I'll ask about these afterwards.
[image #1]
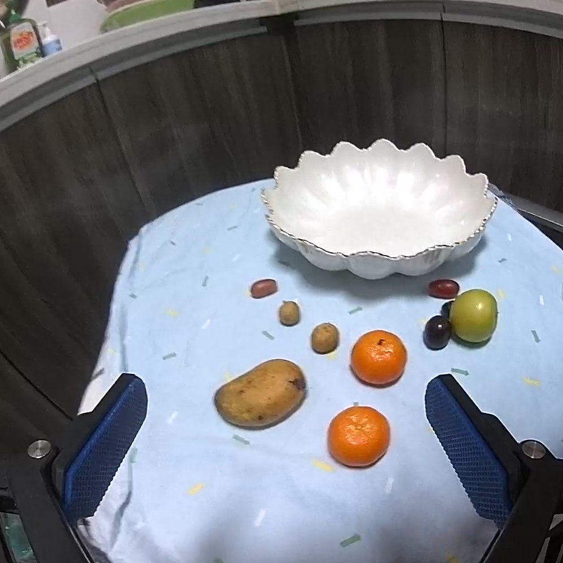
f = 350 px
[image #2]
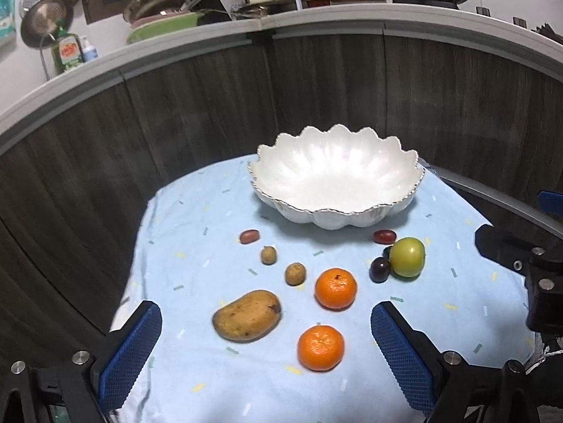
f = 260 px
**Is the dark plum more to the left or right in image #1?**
right

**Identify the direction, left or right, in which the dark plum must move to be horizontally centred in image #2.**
left

